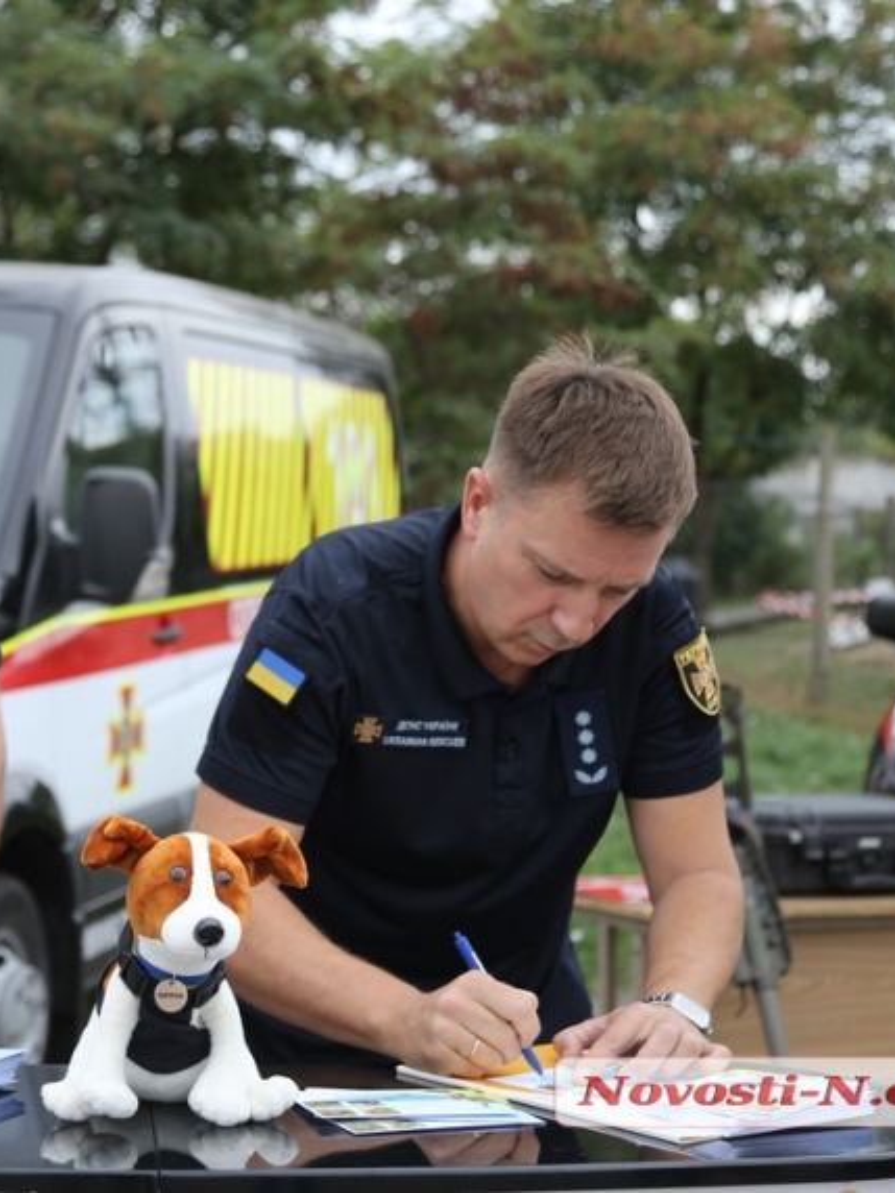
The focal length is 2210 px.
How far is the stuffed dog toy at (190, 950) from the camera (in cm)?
233.4
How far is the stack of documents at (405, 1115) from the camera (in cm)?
244.2
